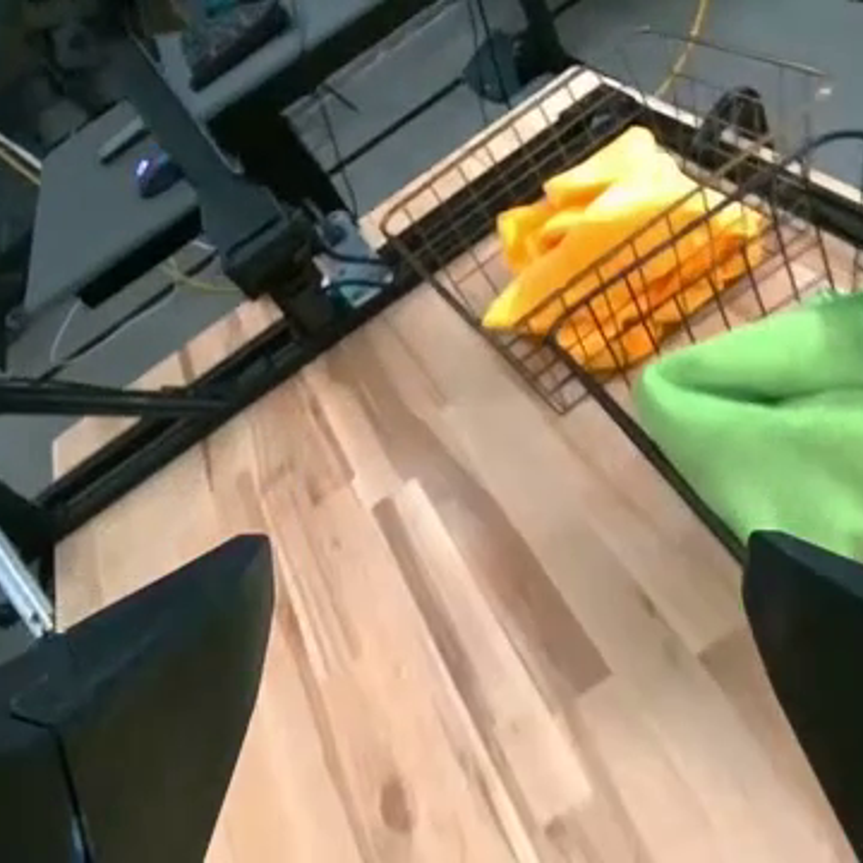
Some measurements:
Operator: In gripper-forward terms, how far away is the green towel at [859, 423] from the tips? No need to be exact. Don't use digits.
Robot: Twenty-three centimetres.
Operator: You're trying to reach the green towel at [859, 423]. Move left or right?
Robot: Right.
